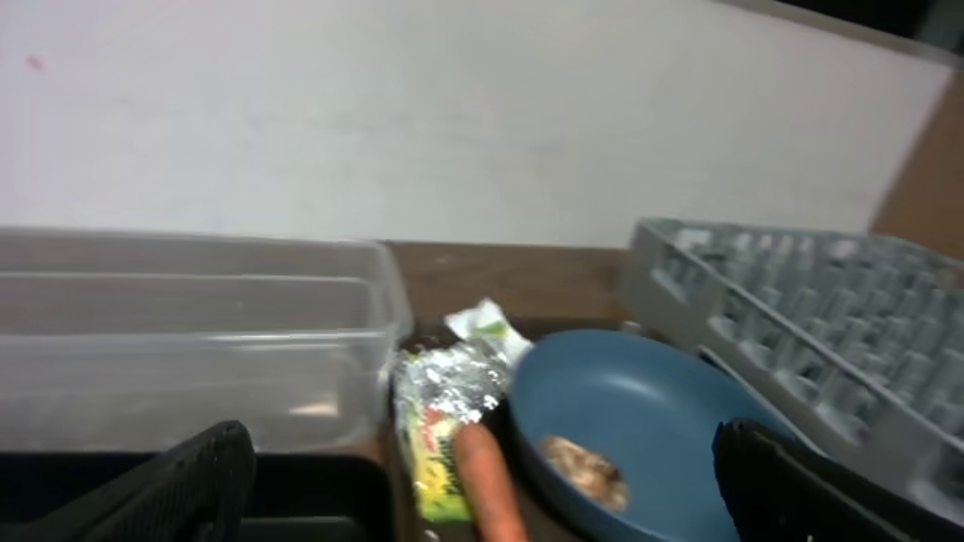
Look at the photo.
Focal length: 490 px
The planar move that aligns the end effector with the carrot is 0.1 inches to the left and 6.5 inches down.
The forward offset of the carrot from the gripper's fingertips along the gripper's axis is 5.9 inches.
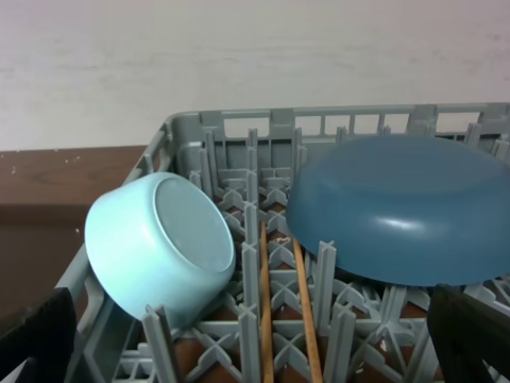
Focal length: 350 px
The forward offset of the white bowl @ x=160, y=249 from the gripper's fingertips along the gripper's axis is 4.3 inches.
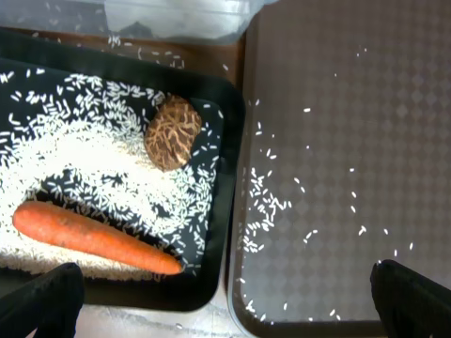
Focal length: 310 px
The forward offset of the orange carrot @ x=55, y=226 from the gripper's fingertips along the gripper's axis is 4.6 inches.
